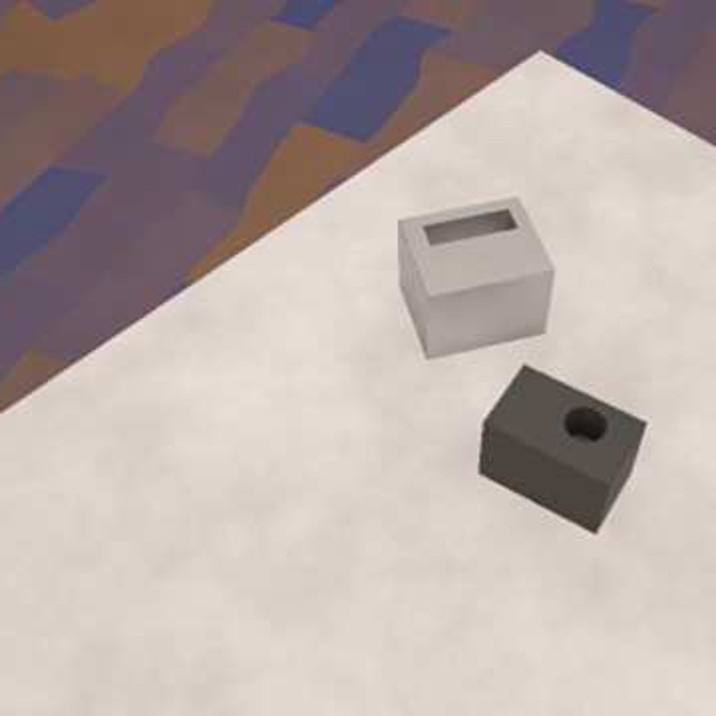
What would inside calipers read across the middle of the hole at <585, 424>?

2 centimetres.

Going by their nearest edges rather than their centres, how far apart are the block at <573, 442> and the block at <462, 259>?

5 centimetres.

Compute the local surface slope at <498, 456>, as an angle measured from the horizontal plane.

90 degrees.

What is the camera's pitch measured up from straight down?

38 degrees.

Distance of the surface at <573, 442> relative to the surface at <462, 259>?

12 centimetres.

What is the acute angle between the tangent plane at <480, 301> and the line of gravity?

0 degrees.

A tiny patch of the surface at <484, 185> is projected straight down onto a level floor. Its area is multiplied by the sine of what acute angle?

90 degrees.

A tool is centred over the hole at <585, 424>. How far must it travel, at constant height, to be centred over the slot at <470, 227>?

13 centimetres.

